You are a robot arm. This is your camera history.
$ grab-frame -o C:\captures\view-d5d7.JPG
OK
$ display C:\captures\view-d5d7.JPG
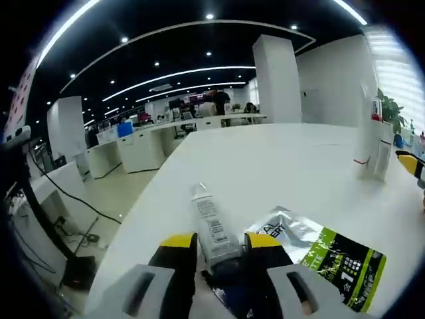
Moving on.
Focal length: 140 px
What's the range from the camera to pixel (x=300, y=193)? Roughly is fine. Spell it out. Seventeen centimetres
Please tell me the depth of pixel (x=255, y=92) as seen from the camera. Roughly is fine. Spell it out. Three hundred eighty-nine centimetres
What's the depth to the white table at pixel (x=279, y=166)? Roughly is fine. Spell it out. Twenty-six centimetres
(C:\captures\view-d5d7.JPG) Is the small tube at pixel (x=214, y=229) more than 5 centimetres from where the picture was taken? Yep
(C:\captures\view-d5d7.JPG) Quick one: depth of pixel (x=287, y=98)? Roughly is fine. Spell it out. Two hundred twelve centimetres
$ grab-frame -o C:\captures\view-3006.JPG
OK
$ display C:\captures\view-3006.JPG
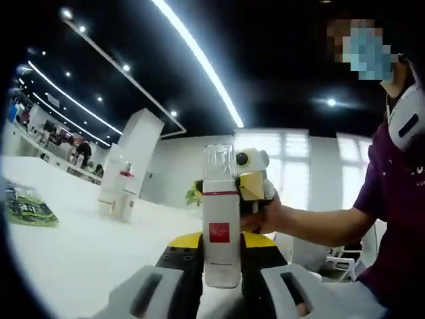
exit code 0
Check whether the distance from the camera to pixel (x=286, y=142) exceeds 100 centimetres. Yep
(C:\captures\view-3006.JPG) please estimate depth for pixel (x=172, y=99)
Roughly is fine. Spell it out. Two hundred forty centimetres
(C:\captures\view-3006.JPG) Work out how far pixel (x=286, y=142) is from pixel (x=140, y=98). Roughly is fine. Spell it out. Three hundred twenty centimetres
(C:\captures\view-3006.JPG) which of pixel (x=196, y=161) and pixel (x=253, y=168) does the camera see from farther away Pixel (x=196, y=161)
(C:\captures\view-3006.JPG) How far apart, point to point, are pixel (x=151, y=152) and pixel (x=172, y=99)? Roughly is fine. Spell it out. One hundred twenty-one centimetres
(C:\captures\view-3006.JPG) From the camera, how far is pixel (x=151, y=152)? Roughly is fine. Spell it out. Two hundred seventy-eight centimetres
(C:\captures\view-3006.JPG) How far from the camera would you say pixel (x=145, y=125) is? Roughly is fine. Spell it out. Two hundred fifty-nine centimetres
